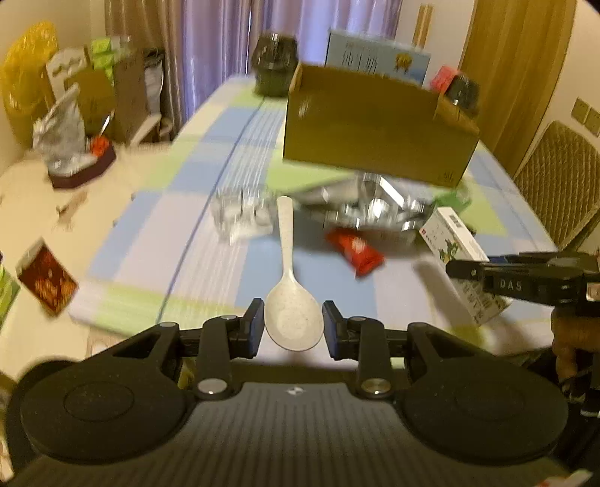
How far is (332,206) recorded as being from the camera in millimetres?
301

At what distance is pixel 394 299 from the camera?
295mm

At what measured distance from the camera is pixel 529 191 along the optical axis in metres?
0.82

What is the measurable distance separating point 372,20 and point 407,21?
227mm

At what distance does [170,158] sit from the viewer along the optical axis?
1.472ft

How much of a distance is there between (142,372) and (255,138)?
51.4 centimetres

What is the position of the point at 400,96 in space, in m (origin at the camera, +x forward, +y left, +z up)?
(0.543, -0.240, 0.319)

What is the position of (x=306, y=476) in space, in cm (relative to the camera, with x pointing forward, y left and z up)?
(3.5, -0.2, -4.1)

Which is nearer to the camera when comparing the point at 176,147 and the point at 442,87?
the point at 176,147

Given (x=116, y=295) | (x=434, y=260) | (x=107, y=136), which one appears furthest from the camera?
(x=107, y=136)

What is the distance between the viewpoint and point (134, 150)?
948 millimetres

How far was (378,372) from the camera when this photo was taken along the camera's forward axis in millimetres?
66

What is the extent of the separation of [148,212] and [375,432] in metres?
0.38

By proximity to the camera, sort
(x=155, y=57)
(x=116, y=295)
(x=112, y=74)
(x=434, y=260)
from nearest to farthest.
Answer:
(x=116, y=295) < (x=434, y=260) < (x=112, y=74) < (x=155, y=57)

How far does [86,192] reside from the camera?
2.505ft

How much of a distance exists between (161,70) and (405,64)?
4.465ft

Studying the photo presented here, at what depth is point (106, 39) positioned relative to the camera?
0.87 meters

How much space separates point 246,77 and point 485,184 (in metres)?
0.76

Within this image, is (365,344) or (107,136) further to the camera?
(107,136)

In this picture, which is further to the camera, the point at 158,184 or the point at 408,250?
the point at 158,184

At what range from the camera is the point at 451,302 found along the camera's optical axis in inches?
11.65

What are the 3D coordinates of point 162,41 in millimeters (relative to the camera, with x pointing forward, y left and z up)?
(1258, 812, 1207)

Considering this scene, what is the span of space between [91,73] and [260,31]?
0.96 m
